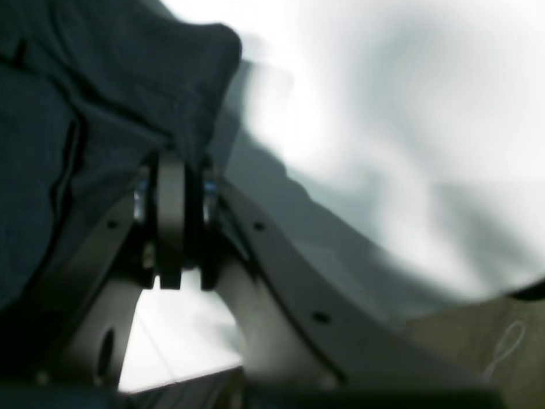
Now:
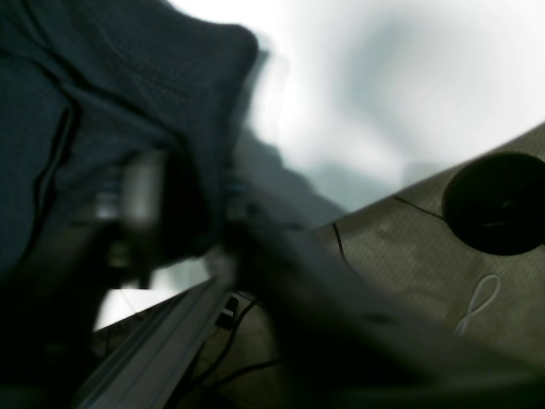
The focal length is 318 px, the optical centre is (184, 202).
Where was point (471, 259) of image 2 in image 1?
[500, 304]
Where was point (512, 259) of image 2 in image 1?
[541, 305]
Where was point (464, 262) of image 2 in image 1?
[490, 306]
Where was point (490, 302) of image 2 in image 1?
[518, 349]
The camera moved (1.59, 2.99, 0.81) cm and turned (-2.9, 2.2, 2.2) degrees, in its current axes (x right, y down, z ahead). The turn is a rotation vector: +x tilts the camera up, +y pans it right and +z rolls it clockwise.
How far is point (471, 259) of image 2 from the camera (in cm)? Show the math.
In image 1: (500, 304)
Lens distortion: small
Without the rotation = (500, 304) rotated by (2.9, -2.2, -2.2) degrees = (476, 272)
Disparity in y = 272 - 259 = 13 px
Pixels from centre = 272 - 202 = 70 px
Depth = (focal length · move down - pixels from centre · move ahead) / disparity = (318 · 2.99 - 70 · 0.81) / 13 = (950.82 - 56.7) / 13 = 894.12 / 13 = 68.8 cm
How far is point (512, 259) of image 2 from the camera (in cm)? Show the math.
In image 1: (541, 305)
Lens distortion: too large to triangulate
Estimated depth ≈ 65.8 cm
